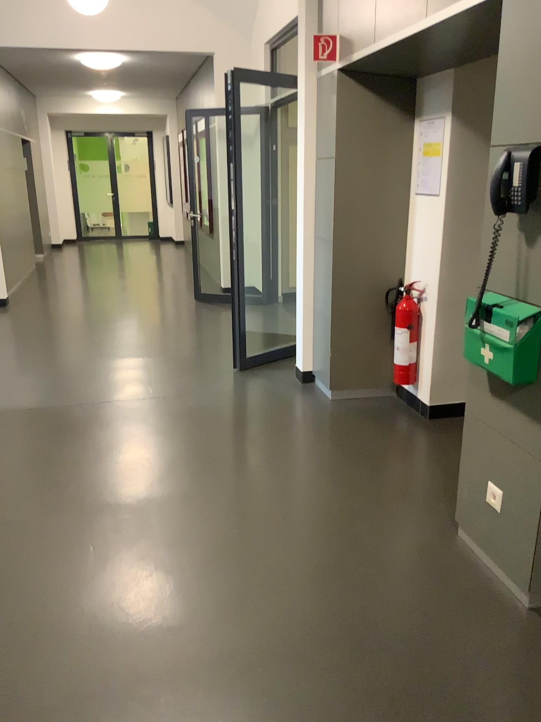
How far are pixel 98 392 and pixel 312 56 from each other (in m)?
2.62

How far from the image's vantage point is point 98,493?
2936 millimetres

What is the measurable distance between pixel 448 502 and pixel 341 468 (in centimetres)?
58

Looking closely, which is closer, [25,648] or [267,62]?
[25,648]

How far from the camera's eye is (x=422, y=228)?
3785mm

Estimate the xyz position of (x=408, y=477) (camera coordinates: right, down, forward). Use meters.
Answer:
(0.72, 0.64, 3.09)

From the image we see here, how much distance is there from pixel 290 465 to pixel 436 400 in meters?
1.17

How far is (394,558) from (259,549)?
0.55 metres

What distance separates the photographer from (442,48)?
2.93 m

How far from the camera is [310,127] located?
3945 millimetres

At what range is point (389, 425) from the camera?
147 inches

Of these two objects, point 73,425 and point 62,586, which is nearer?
point 62,586

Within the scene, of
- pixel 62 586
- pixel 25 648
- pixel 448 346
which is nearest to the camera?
pixel 25 648

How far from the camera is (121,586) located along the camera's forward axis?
228 centimetres

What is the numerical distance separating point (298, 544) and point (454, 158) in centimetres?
226

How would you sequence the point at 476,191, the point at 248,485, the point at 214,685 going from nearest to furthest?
the point at 214,685, the point at 248,485, the point at 476,191

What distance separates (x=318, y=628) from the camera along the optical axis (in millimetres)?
2059

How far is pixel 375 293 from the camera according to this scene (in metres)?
3.97

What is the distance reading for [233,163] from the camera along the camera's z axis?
4.38 m

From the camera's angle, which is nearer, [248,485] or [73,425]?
[248,485]

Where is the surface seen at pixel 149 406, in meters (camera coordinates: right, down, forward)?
(-0.80, 0.35, 4.01)

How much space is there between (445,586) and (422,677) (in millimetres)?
457

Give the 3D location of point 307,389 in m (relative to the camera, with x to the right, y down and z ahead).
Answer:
(0.27, 0.26, 4.37)
